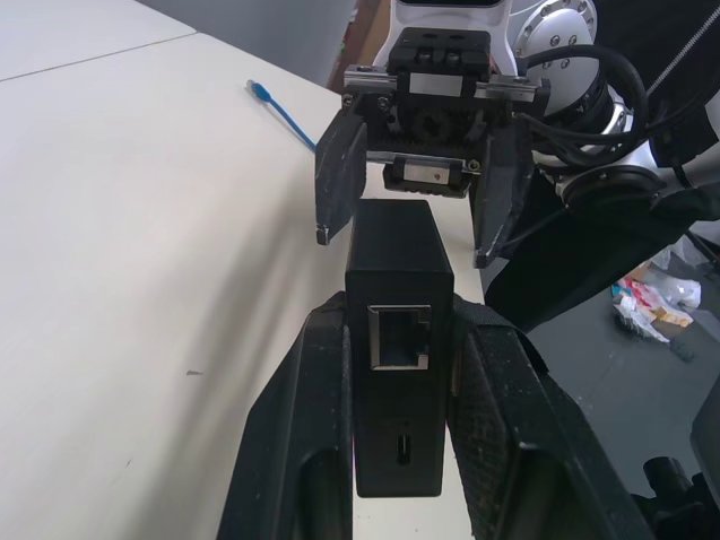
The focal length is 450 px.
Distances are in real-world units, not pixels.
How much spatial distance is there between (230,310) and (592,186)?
0.861ft

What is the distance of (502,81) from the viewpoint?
0.157 metres

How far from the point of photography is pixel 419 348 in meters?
0.082

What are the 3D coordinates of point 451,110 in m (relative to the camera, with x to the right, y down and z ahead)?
(0.034, -0.059, 0.163)

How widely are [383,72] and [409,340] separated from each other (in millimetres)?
123

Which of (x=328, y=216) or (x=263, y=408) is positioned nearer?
(x=263, y=408)

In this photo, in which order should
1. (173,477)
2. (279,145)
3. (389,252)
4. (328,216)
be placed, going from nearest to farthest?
(389,252)
(328,216)
(173,477)
(279,145)

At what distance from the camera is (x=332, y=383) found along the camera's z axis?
0.066 meters

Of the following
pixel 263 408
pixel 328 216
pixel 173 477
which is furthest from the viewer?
pixel 173 477

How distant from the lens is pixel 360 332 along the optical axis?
81 mm

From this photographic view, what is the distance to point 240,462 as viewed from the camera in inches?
2.36

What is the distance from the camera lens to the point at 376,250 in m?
0.089

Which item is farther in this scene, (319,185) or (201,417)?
(201,417)

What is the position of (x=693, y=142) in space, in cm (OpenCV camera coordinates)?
(23.9, -9.1, 31.6)

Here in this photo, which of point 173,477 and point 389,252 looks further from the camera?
point 173,477

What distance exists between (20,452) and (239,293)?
121mm

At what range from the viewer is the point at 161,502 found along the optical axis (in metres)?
0.157

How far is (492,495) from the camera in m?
0.063

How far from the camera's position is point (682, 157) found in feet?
1.053

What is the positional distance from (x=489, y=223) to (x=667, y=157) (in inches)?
10.93

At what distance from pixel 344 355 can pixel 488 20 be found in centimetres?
16.1

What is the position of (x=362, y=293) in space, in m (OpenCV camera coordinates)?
(0.000, 0.004, 0.080)
